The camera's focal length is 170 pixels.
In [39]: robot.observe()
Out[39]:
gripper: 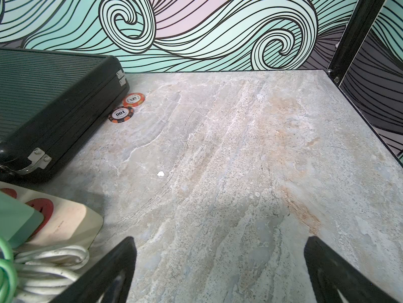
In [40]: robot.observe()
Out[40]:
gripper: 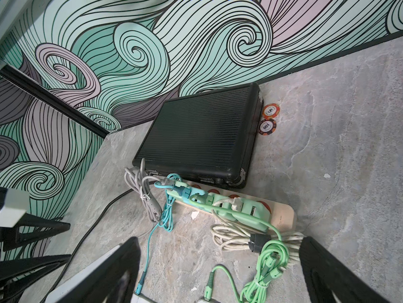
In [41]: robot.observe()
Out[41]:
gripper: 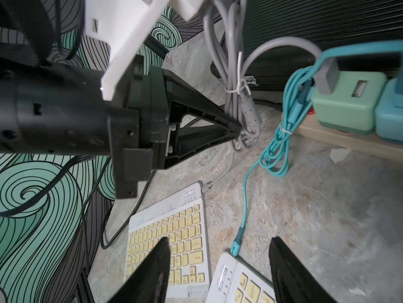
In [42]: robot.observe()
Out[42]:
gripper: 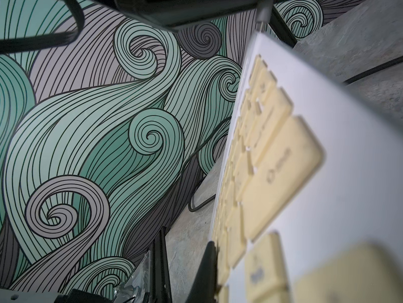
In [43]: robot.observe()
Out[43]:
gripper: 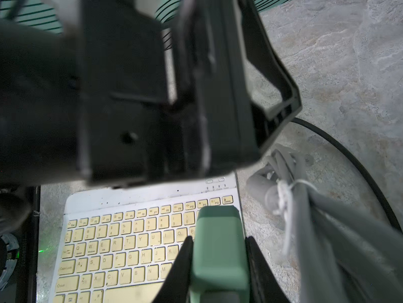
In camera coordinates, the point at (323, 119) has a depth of 9.3 in.
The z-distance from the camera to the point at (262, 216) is 8.2 in.
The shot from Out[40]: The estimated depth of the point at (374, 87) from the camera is 11.0 in.
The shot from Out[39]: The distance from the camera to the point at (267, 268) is 6.2 in.
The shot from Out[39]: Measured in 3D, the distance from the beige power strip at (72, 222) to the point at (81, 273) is 1.6 in.
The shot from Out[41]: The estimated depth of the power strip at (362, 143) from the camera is 5.3 in.
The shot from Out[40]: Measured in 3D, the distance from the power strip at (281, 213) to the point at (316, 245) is 6.9 in.
